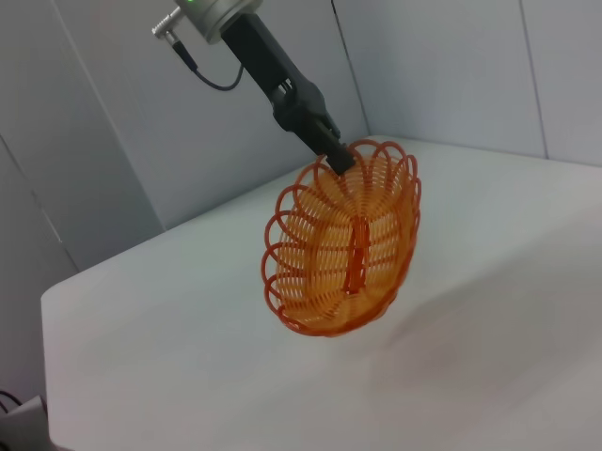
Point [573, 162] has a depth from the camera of 0.641 meters.
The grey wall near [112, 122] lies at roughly 0.865 meters from the camera.
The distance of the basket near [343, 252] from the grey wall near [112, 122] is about 0.550 meters.
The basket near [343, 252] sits 0.457 meters from the camera.
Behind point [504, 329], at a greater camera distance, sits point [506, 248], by 0.103 meters.
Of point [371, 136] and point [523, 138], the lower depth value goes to point [523, 138].
